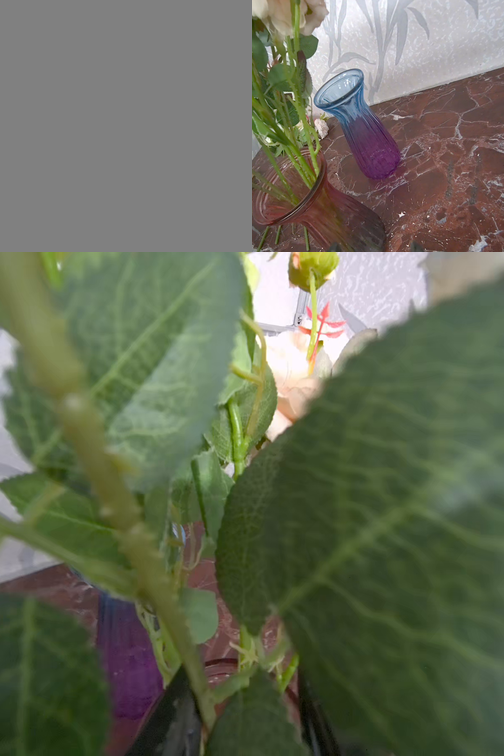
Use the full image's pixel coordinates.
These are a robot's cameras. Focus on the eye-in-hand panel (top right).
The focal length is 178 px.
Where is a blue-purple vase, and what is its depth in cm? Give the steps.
Pixel: (363, 132)
Edge pixels: (333, 77), (381, 178)
Size in the image = √((381 - 333)² + (178 - 77)²) = 112 px
Actual size ≈ 23.1 cm
Distance = focal length · actual size / size in the image = 178 · 23.1 / 112 = 36.7 cm
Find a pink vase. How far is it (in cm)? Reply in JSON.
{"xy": [344, 222], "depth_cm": 24.9}
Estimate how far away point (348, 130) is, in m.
0.350
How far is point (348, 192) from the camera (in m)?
0.450
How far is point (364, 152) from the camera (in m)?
0.374
